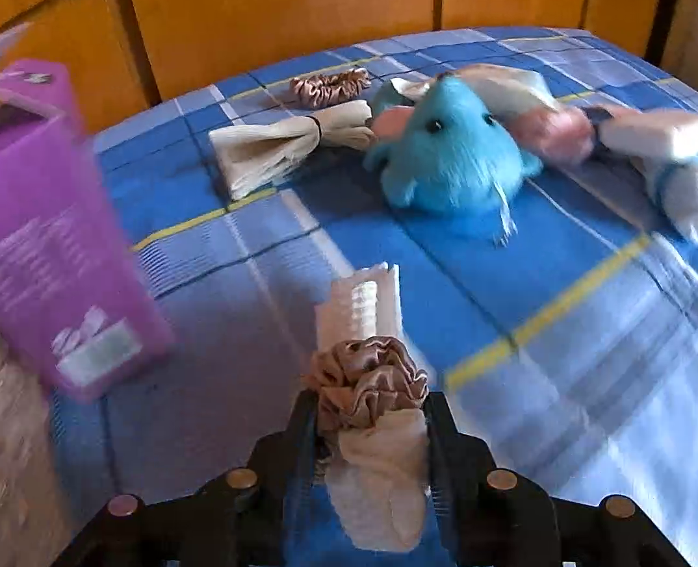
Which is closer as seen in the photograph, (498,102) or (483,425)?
(483,425)

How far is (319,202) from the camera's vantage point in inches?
8.88

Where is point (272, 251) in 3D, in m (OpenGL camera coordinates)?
(-0.039, 0.017, -0.203)

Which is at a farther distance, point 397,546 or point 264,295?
point 264,295

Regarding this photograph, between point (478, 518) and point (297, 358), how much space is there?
107 mm

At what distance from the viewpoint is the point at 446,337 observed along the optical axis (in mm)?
163

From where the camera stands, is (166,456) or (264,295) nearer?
(166,456)

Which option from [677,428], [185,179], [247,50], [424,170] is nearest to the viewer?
[677,428]

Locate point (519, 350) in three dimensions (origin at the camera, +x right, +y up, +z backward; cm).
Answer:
(7.1, -2.8, -15.5)

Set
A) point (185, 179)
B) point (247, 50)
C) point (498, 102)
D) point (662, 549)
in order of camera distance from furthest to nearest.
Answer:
point (247, 50) → point (185, 179) → point (498, 102) → point (662, 549)

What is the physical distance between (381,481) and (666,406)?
133 mm

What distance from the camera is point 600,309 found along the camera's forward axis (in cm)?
16.4

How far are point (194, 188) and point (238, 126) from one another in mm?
54

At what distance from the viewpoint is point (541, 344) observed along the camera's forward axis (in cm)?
15.6

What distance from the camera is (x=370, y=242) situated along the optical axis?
0.664 feet

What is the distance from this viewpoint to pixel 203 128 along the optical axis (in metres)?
0.30

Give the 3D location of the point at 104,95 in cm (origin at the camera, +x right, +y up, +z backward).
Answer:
(-25.7, 19.7, -32.7)

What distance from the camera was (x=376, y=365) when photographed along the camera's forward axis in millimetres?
119

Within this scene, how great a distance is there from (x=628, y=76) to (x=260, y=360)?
0.54 m

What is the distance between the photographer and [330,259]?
0.20 meters

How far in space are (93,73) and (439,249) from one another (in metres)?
0.38

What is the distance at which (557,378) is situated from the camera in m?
0.14

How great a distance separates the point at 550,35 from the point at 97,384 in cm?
66.0
